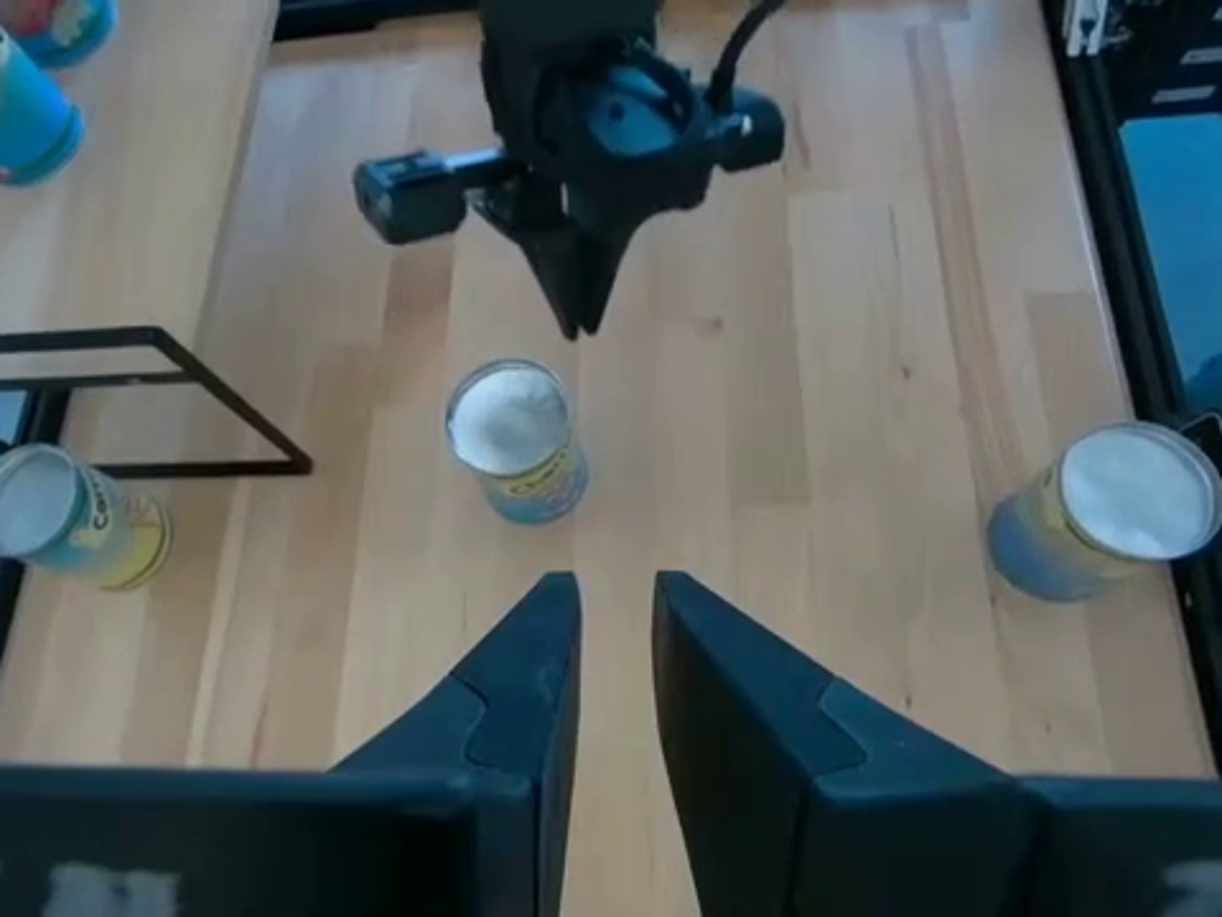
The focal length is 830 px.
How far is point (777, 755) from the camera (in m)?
0.064
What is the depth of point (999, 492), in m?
0.480
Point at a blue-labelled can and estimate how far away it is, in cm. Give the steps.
Position in the image: (59, 520)
Endpoints: (58, 571), (89, 466)
Size in pixels = √((89 - 58)² + (571 - 466)²) = 109 px
True size ≈ 6.5 cm
Depth = focal length · true size / size in pixels = 830 · 6.5 / 109 = 49.5 cm
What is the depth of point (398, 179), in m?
0.315
